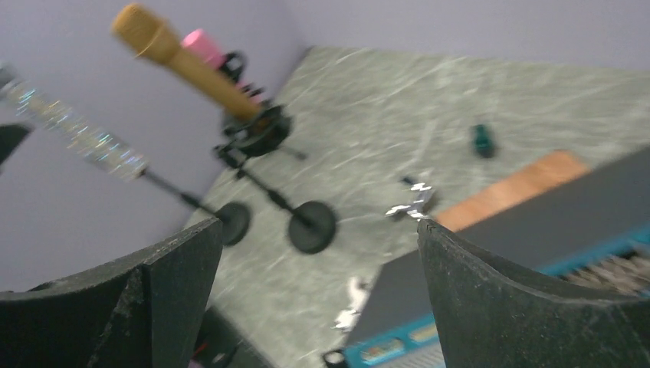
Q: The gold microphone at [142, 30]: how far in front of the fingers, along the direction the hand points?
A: approximately 0.242 m
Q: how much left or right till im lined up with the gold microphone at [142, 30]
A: left 0.181 m
